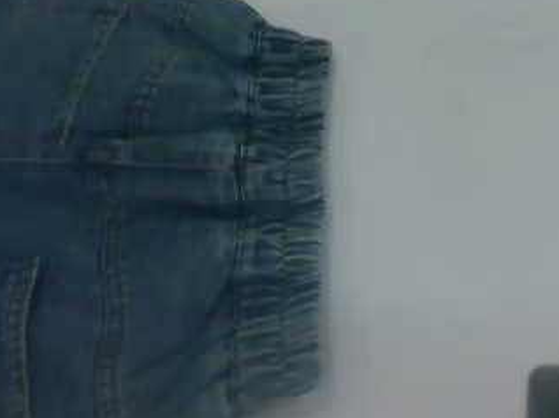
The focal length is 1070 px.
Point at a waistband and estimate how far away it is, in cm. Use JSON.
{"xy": [275, 345], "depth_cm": 46.7}
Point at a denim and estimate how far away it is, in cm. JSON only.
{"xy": [67, 188], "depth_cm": 53.9}
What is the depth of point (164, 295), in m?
0.493
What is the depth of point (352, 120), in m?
0.562
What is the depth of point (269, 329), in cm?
47.3
